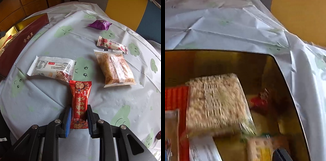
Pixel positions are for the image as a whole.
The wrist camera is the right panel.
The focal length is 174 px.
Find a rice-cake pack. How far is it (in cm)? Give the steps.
Location: (218, 103)
Edge pixels: (187, 106), (248, 104)
Apparent span = √((248 − 187)² + (106 − 104)²) = 61 px
Actual span ≈ 7.5 cm
Depth = focal length × actual span ÷ apparent span = 174 × 7.5 ÷ 61 = 21.4 cm
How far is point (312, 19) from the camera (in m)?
0.751
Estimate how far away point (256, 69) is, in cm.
27.4
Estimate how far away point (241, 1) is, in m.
0.604
